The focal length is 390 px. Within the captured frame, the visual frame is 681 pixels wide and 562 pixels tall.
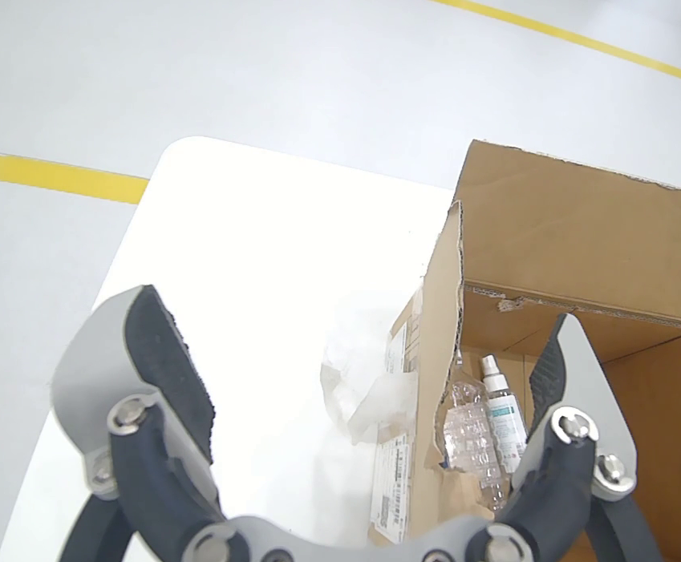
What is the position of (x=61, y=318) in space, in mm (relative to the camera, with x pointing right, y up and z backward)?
(-750, -101, -1038)

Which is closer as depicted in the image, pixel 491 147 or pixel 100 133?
pixel 491 147

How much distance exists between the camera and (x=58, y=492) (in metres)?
0.376

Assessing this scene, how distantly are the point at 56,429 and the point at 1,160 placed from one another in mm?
1230

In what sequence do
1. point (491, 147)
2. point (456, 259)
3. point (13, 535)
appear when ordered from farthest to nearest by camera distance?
point (13, 535), point (491, 147), point (456, 259)

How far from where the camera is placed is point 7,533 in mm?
355

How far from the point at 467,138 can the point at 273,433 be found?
1431 millimetres

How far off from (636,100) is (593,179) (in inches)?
82.16

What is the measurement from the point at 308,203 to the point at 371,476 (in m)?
0.366

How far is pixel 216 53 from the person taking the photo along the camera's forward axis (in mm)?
1518

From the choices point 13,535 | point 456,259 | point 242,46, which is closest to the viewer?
point 456,259

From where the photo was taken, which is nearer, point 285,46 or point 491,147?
point 491,147

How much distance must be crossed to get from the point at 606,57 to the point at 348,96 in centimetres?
145.8

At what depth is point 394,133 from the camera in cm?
146.7

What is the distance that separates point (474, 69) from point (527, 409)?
5.547ft

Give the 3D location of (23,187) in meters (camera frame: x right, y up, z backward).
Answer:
(-0.964, 0.285, -1.181)

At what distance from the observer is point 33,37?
1440mm

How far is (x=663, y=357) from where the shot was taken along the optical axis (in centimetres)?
39.2

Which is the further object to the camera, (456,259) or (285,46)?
(285,46)

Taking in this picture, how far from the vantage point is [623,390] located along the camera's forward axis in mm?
441

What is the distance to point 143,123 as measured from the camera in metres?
1.338

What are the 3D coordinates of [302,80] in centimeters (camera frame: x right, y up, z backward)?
(-14.7, 77.9, -151.7)

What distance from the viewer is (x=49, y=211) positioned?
3.805 ft
